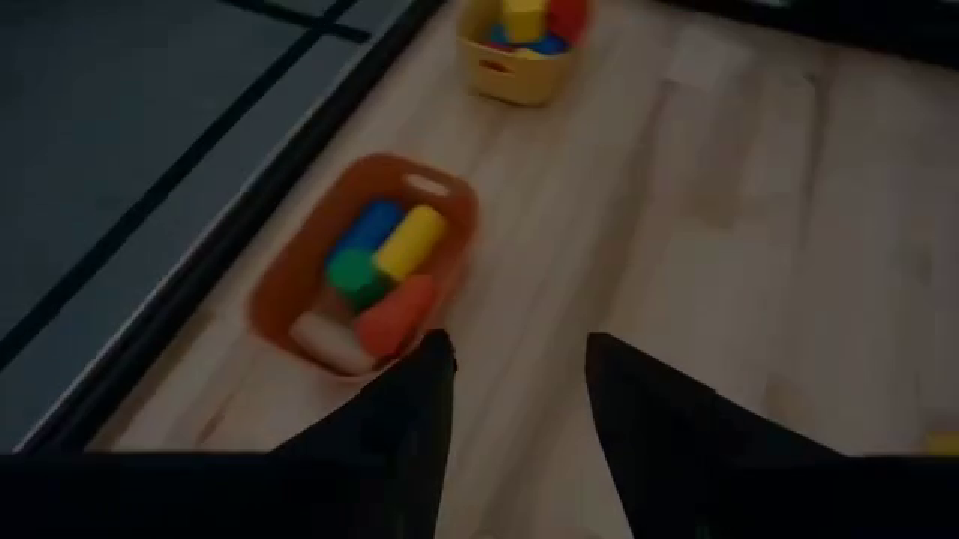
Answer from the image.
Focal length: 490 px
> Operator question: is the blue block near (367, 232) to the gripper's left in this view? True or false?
True
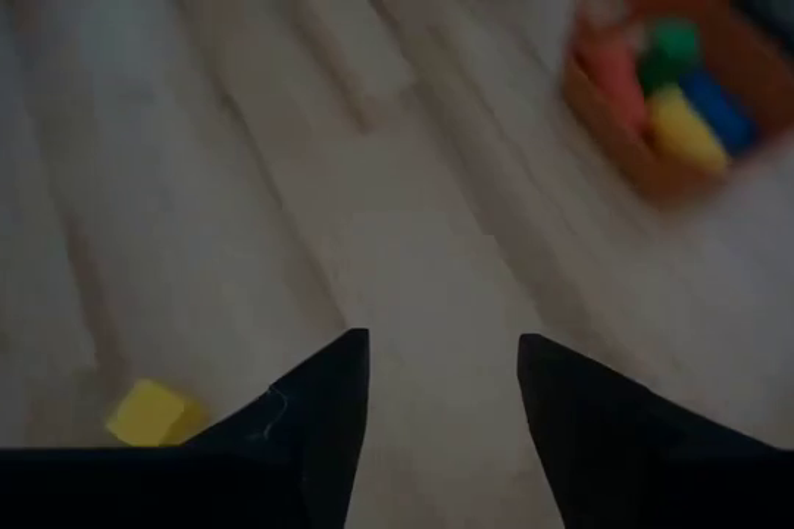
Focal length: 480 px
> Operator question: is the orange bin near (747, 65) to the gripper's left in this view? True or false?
False
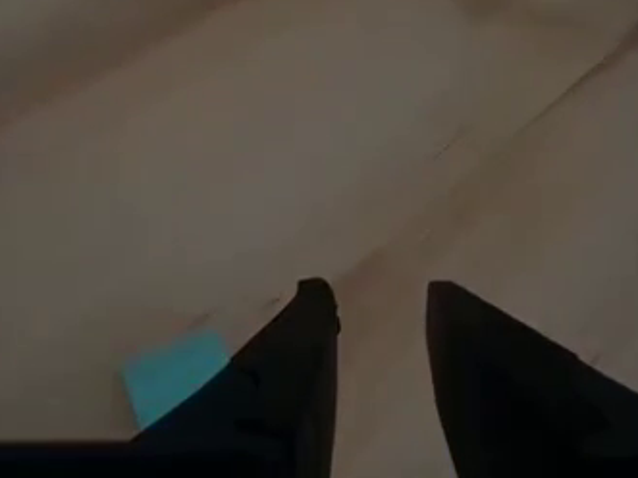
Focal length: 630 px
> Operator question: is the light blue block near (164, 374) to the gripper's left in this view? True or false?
True
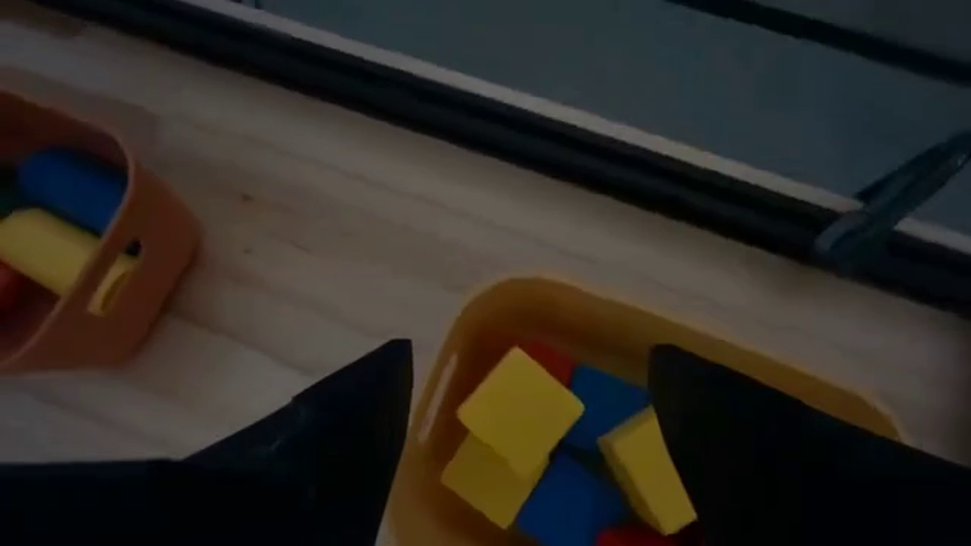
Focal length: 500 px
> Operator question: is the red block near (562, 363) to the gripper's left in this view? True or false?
False
